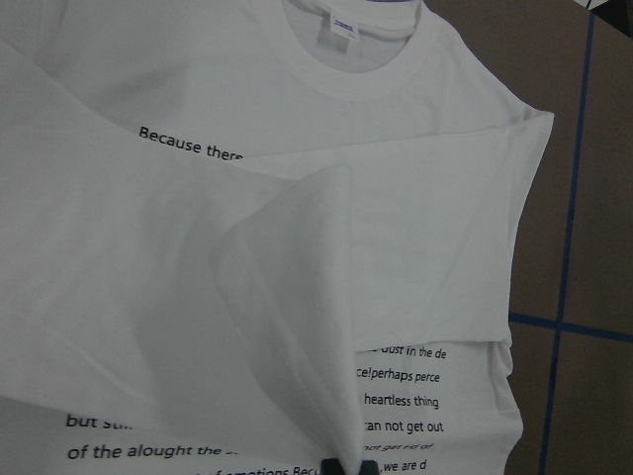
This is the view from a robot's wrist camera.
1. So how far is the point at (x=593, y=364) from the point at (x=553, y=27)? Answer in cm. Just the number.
41
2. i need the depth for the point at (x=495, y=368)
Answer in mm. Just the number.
445
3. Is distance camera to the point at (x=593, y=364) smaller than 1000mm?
Yes.
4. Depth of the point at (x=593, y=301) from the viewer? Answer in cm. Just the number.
56
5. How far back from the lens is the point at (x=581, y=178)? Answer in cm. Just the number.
56
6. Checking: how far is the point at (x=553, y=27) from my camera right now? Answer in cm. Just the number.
55
